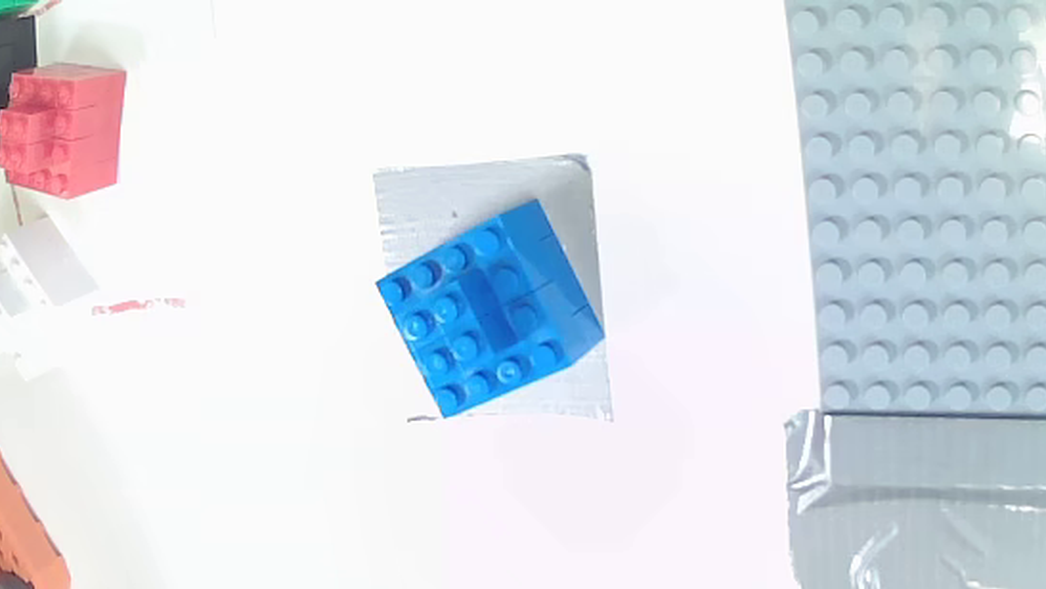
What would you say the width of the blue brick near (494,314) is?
approximately 3.6 centimetres
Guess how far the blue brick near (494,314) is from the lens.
approximately 19.7 centimetres
